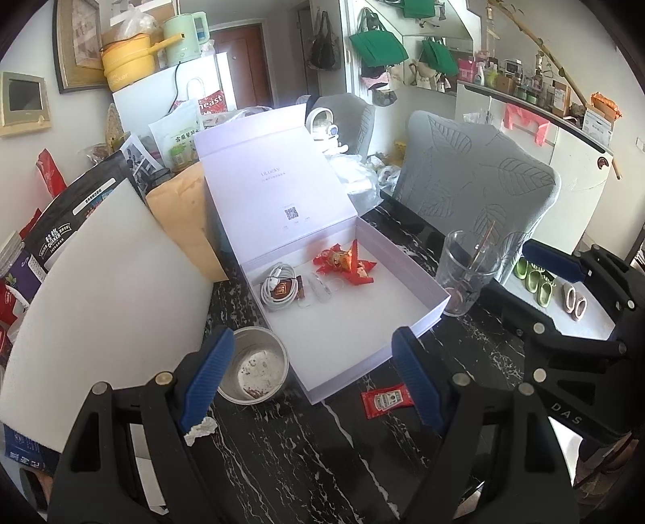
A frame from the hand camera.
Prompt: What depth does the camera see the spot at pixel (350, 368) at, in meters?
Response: 0.249 m.

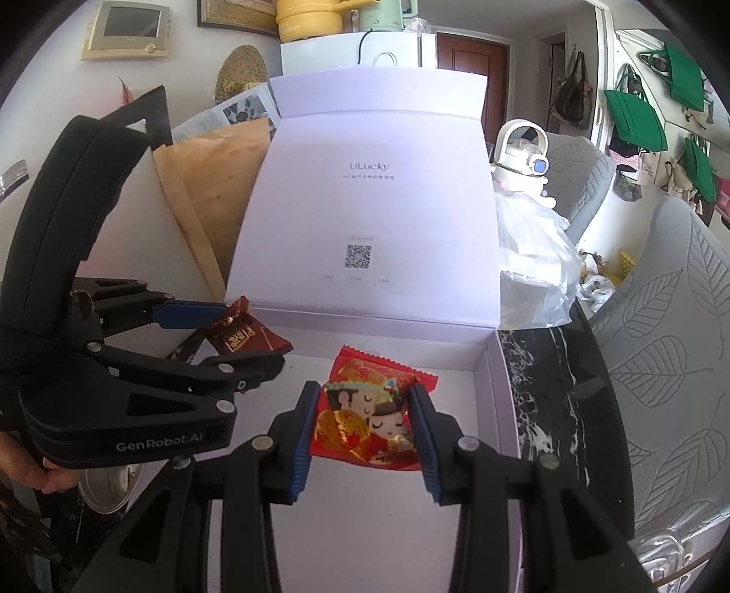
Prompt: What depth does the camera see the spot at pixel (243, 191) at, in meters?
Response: 0.263 m.

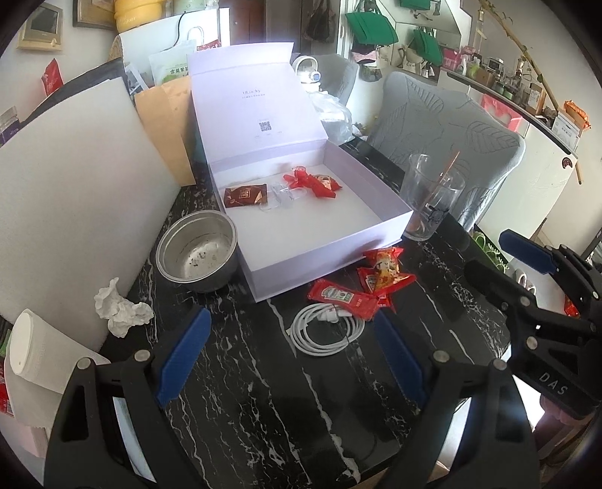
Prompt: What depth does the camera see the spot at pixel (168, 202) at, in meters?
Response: 0.350 m.

